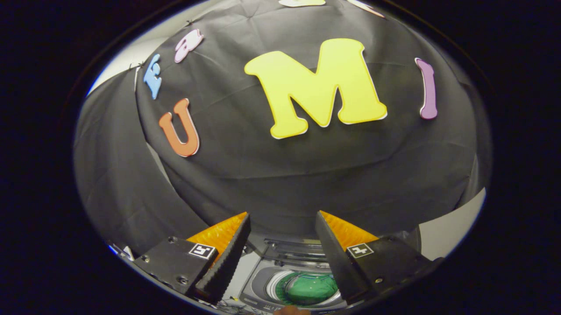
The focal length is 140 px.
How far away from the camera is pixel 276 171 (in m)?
0.529

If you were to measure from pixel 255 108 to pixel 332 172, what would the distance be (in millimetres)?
363

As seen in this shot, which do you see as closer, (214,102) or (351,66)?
(351,66)

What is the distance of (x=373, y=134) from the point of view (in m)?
0.381

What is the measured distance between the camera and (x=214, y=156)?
21.85 inches

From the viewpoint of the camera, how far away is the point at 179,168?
0.621 metres

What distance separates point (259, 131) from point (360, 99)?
0.344 metres

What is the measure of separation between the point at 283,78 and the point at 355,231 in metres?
0.431

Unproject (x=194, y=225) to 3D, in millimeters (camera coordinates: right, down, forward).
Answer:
(-656, 560, 757)

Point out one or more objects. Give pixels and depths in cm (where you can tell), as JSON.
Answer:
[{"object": "raised clear lid", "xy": [289, 249]}, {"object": "black cloth wall", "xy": [280, 175], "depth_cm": 53.3}, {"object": "washing machine", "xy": [263, 286]}]

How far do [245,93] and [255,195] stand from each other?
490 millimetres

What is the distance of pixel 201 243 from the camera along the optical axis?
0.071 meters

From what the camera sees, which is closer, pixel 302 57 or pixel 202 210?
pixel 302 57

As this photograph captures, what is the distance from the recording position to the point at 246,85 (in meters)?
0.381

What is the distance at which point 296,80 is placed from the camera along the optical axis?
345 millimetres

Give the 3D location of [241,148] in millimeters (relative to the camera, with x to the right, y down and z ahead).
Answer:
(-162, -46, 510)

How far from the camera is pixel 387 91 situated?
29.5 centimetres

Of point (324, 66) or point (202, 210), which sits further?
point (202, 210)
